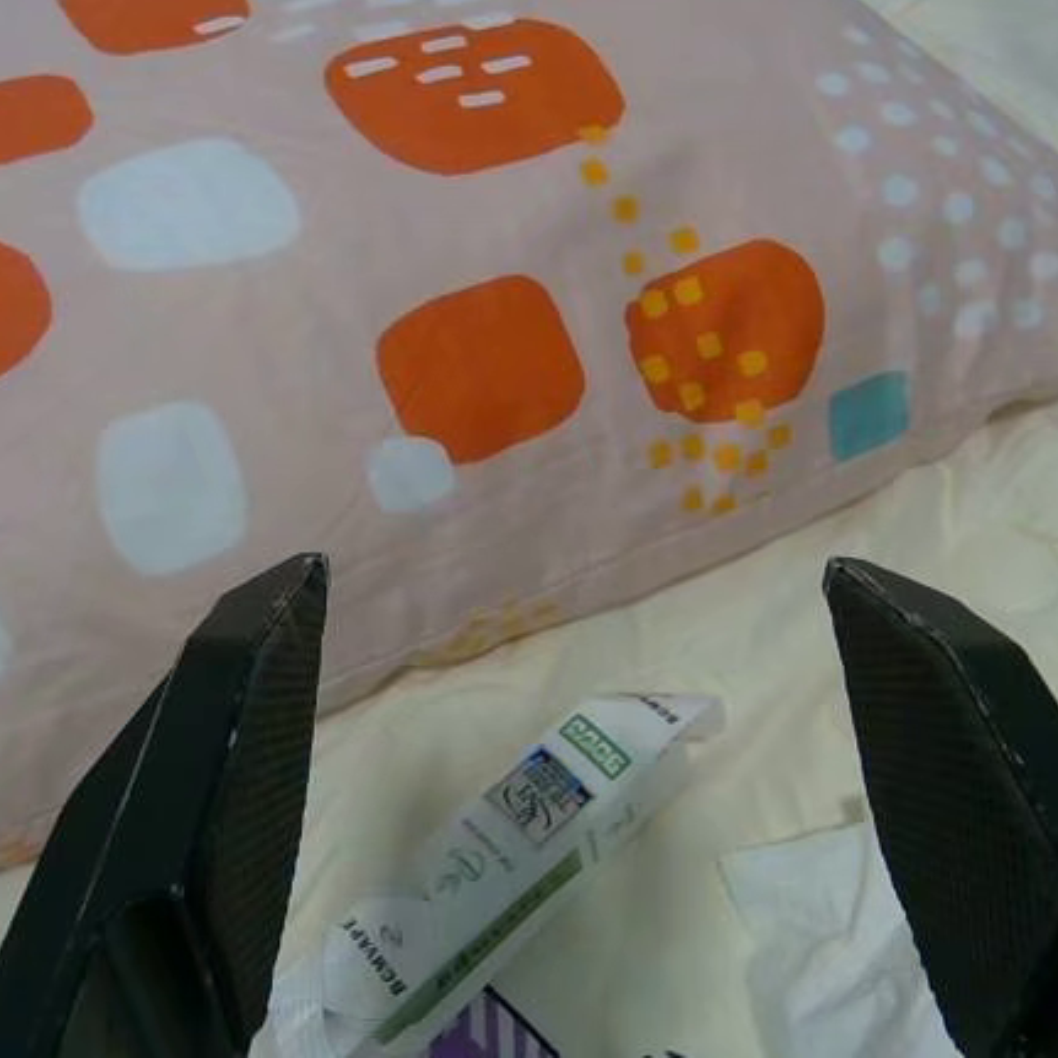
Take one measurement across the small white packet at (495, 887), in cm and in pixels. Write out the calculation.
Real size ≈ 4.2 cm
Edge pixels: (442, 828), (534, 929)
Size in pixels = √((534 - 442)² + (929 - 828)²) = 137 px
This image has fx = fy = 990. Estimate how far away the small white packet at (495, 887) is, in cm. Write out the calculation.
Depth = focal length × real size / size in pixels = 990 × 4.2 / 137 = 30.4 cm
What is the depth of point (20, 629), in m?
0.243
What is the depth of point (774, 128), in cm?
34.0
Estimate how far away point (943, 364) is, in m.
0.360
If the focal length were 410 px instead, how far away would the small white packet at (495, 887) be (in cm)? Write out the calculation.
Depth = focal length × real size / size in pixels = 410 × 4.2 / 137 = 12.6 cm
